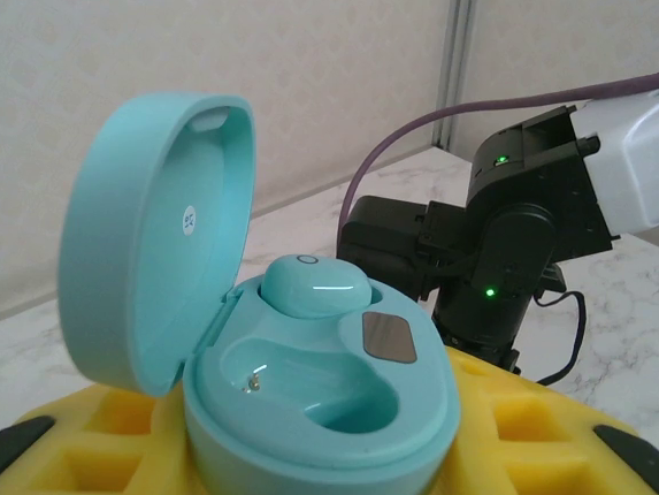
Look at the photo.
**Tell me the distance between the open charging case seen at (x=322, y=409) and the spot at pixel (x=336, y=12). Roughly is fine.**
69 cm

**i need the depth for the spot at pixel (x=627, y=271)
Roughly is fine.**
60 cm

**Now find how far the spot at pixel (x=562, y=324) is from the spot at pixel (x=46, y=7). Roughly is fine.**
66 cm

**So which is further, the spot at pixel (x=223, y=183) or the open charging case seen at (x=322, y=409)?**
The spot at pixel (x=223, y=183)

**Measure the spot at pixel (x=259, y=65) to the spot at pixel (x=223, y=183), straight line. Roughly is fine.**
58 cm

